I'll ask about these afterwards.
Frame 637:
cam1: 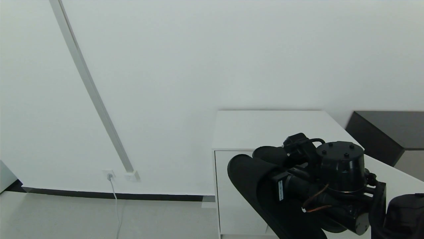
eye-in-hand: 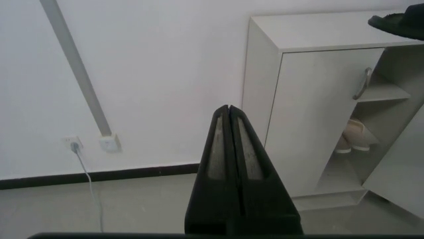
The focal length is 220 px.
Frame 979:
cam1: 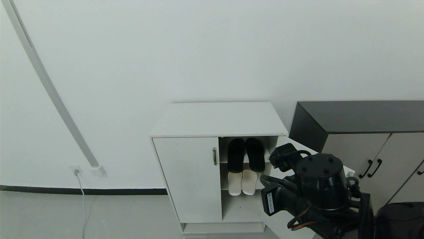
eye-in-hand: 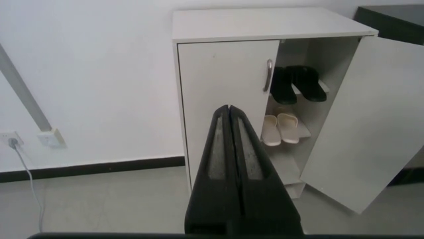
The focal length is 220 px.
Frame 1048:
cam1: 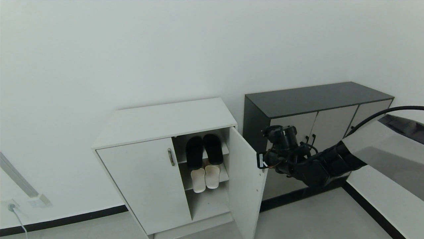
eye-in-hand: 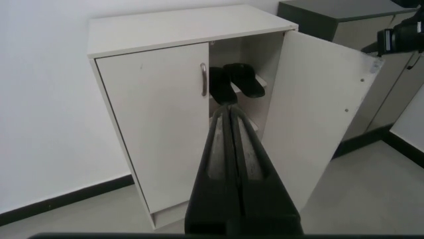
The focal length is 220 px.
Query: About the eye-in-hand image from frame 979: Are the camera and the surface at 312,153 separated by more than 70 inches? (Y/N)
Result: N
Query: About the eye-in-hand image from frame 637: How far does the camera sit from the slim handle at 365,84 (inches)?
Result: ~18.8 inches
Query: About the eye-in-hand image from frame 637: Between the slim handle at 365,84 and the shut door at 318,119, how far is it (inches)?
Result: ~4.9 inches
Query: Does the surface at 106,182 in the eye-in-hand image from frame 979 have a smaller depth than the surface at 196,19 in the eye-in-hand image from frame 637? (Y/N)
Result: N
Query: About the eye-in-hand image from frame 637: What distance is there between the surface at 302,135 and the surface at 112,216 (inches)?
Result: ~31.5 inches
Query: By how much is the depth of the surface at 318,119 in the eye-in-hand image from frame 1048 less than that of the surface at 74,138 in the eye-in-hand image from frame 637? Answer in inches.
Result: 11.0 inches
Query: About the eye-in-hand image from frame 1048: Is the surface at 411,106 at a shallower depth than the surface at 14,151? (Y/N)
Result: N
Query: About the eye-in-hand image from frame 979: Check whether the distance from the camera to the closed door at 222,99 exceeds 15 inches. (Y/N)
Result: Y
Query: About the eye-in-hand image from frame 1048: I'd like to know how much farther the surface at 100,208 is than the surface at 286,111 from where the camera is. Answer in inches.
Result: ~9.4 inches
